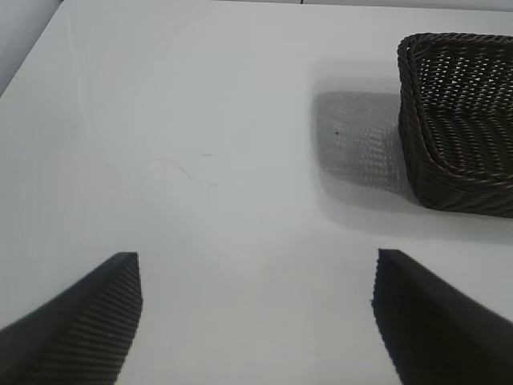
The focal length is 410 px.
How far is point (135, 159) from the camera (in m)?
0.45
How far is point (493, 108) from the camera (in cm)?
48.5
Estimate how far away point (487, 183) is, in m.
0.33
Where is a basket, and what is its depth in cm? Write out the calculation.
Position in the image: (457, 75)
Edge pixels: (455, 34), (455, 211)
Apparent size = 211 - 34 = 177 px
True size: about 18.6 cm
Distance from the camera = focal length * true size / apparent size = 410 * 18.6 / 177 = 43.1 cm
